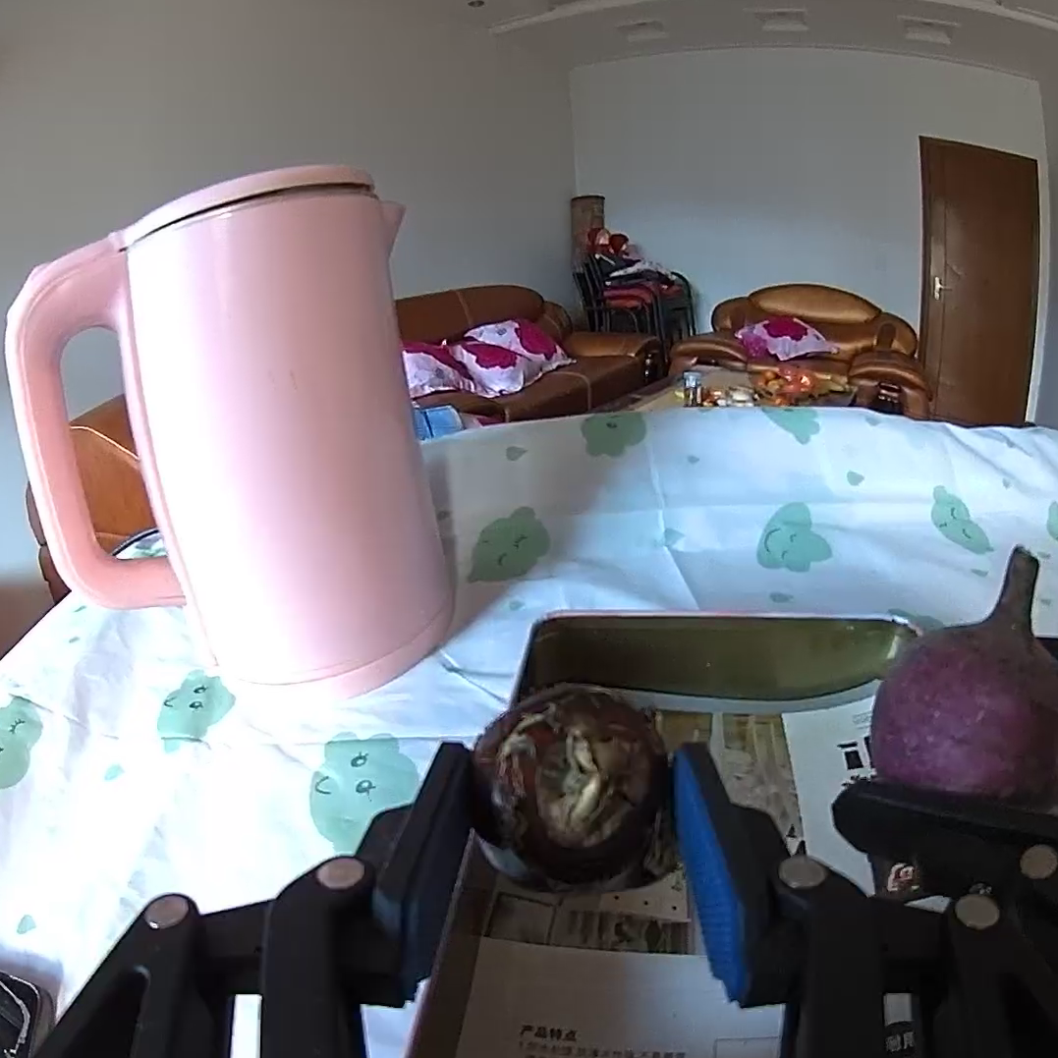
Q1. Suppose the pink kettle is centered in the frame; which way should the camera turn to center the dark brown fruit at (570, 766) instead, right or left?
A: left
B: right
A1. B

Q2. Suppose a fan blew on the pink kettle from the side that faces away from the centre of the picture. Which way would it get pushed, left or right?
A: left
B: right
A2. B

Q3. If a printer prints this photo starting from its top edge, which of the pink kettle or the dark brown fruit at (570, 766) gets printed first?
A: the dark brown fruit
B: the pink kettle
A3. B

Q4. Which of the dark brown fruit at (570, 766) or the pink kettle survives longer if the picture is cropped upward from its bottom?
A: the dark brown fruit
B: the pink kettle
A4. B

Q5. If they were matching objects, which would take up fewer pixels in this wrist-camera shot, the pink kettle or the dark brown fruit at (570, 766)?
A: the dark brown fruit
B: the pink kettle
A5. B

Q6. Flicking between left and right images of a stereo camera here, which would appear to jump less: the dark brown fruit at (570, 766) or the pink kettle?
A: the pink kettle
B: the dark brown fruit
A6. A

